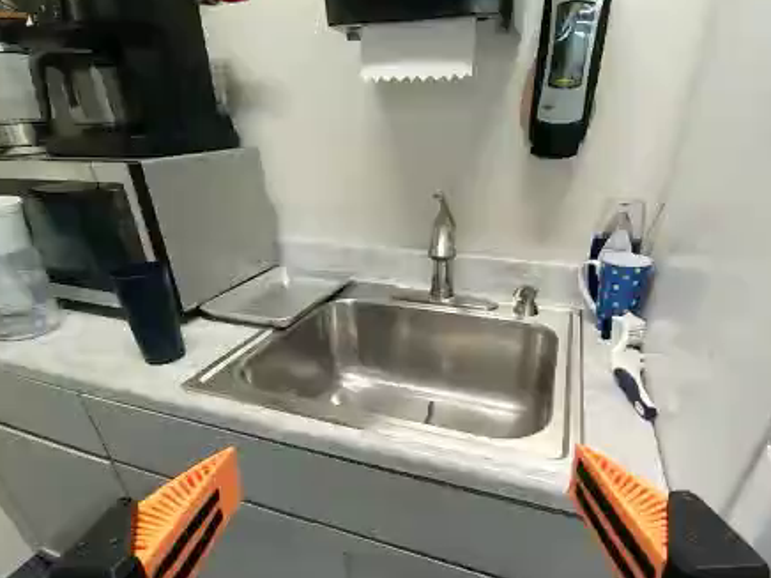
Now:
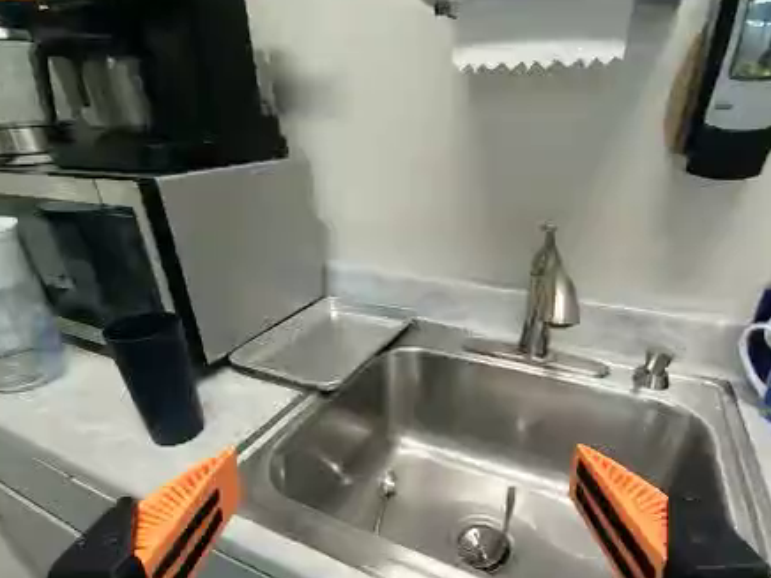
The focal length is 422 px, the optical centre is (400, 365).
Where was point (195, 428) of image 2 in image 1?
[178, 353]
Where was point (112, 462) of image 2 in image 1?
[112, 378]
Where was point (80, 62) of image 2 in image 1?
[68, 71]
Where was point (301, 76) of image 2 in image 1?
[247, 82]
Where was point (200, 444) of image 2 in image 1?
[183, 365]
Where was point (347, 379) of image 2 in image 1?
[296, 318]
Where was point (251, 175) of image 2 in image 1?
[214, 161]
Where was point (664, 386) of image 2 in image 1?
[534, 313]
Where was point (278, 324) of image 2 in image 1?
[240, 284]
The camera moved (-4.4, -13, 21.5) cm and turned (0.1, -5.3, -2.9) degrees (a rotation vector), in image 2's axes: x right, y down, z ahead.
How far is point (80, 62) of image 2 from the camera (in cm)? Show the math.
Match in image 1: (68, 71)
Lens distortion: too large to triangulate
Depth by eye ≈ 62.0 cm
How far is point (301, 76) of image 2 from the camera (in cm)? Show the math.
Match in image 1: (247, 82)
Lens distortion: small
With the camera's turn undone = (247, 82) rotated by (-0.1, 5.3, 2.9) degrees = (304, 84)
Shift in y = 84 - 76 = 8 px, too small to triangulate
Depth by eye ≈ 81.8 cm
